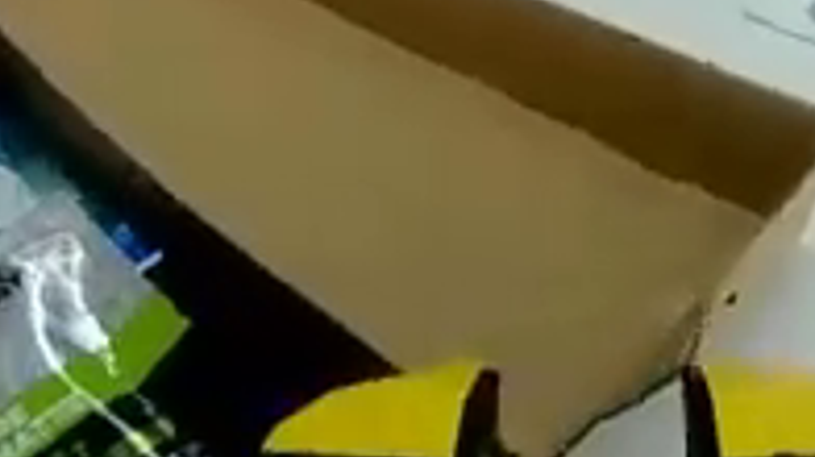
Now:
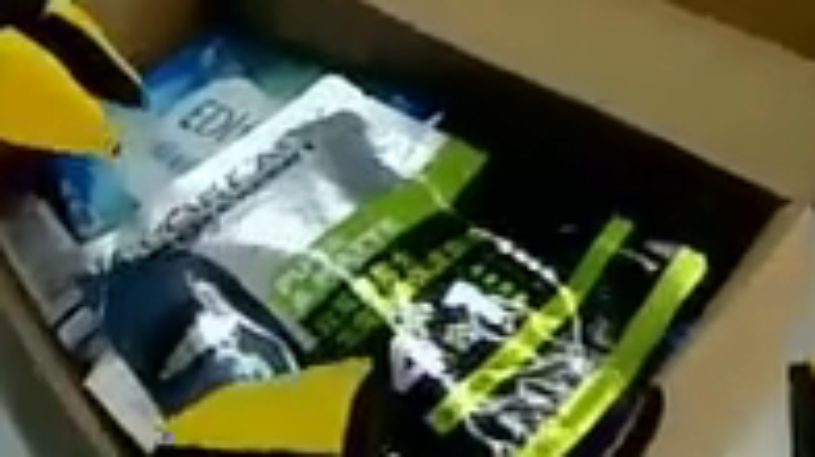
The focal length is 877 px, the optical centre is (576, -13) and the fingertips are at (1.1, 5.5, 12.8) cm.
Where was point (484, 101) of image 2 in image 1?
[200, 246]
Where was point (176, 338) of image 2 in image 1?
out of view
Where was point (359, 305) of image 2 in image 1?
out of view
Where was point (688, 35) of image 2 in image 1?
[511, 132]
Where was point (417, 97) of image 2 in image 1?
[139, 230]
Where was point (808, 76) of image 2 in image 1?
[643, 196]
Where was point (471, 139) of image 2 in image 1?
[177, 297]
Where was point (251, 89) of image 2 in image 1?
[10, 182]
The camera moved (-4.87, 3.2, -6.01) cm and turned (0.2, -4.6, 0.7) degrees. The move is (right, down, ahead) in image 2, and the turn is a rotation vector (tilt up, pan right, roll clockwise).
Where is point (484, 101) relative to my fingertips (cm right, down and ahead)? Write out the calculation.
Match in image 1: (200, 246)
Lens distortion: too large to triangulate
Estimated depth: about 26.4 cm
Right of the camera = (x - centre x) * depth / focal length = (484 - 576) * 26.4 / 877 = -2.8 cm
Down from the camera = (y - centre y) * depth / focal length = (101 - (-13)) * 26.4 / 877 = 3.4 cm
From the fingertips = (right, down, depth) - fingertips = (-2.8, 3.4, 26.4) - (1.1, 5.5, 12.8) = (-3.9, -2.1, 13.6) cm
Is that point where the fingertips would close? no
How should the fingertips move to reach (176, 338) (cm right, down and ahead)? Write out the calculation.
Match in image 1: out of view, so can't triangulate
Estimated depth: about 20.0 cm
Right of the camera: about -10.5 cm
Down from the camera: about 9.3 cm
From the fingertips = (right, down, depth) - fingertips = (-10.5, 9.3, 20.0) - (1.1, 5.5, 12.8) = (-11.6, 3.8, 7.2) cm
Is that point where the fingertips would close? no
